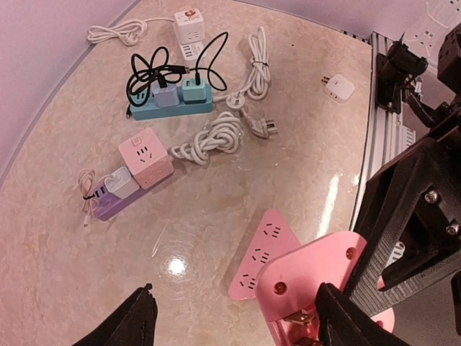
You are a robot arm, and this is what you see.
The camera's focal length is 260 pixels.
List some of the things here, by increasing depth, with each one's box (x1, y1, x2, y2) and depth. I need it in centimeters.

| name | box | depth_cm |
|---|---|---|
| white power adapter | [104, 167, 140, 199] | 35.0 |
| light blue cube | [182, 78, 207, 104] | 42.3 |
| white plug | [226, 92, 246, 110] | 44.0 |
| white plug | [240, 108, 278, 139] | 44.3 |
| white power adapter | [174, 9, 205, 45] | 46.4 |
| white power adapter | [322, 74, 355, 103] | 49.9 |

